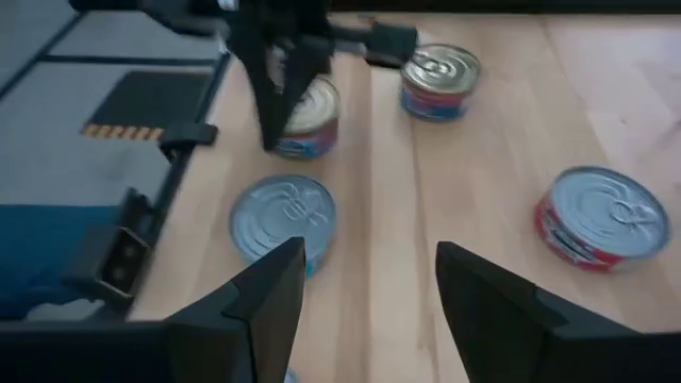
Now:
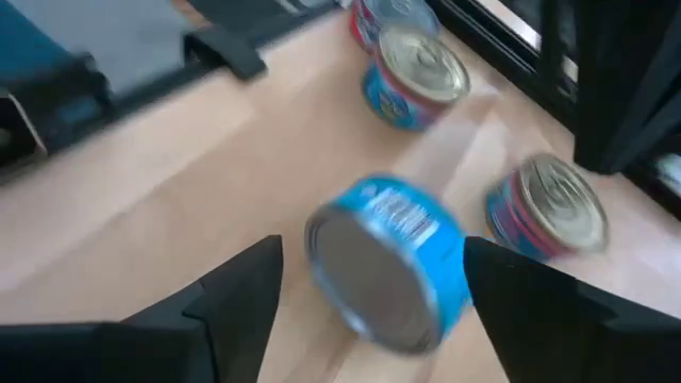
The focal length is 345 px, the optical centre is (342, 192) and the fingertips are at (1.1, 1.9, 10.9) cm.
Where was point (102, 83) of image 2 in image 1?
[145, 200]
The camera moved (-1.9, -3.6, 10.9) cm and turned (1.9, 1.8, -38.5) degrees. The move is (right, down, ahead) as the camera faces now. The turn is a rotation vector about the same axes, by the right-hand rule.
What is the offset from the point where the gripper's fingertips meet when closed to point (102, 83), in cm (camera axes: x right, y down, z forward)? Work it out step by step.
In image 1: (145, 200)
Lens distortion: small
With the camera's turn undone = (145, 200) rotated by (-1.9, -1.8, 38.5) degrees = (167, 81)
Parallax in x = 167 - 102 = 65 px
Pixels from centre = 167 - 342 = -175 px
Depth = (focal length * move right - pixels from centre * move ahead) / parallax = (345 * (-1.9) - (-175) * 10.9) / 65 = (-655.5 - (-1907.5)) / 65 = 1252 / 65 = 19.3 cm
Right of the camera: about -13.6 cm
Down from the camera: about -6.2 cm
From the fingertips = (right, down, depth) - fingertips = (-13.6, -6.2, 19.3) - (1.1, 1.9, 10.9) = (-14.7, -8.1, 8.4) cm
Would closing now pinch that exact spot? no
